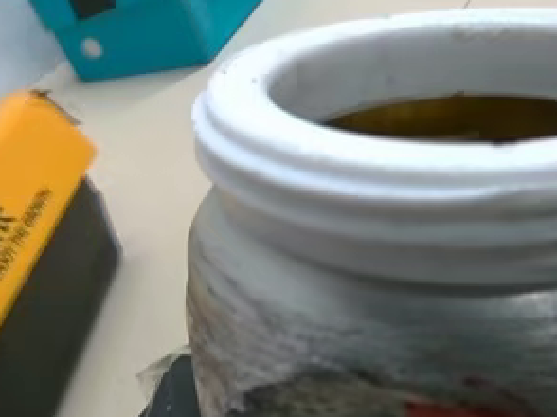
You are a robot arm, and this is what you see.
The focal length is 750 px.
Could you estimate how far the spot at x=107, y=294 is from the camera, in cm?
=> I'd say 41.7 centimetres.
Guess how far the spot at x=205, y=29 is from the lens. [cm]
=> About 66.8 centimetres from the camera.
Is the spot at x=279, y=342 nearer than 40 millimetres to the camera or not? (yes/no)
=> No.
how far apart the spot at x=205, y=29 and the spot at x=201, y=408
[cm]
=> Approximately 62.9 centimetres.
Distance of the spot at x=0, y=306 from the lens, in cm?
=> Somewhere near 32.9 centimetres.
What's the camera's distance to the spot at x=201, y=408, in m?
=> Around 0.065 metres.
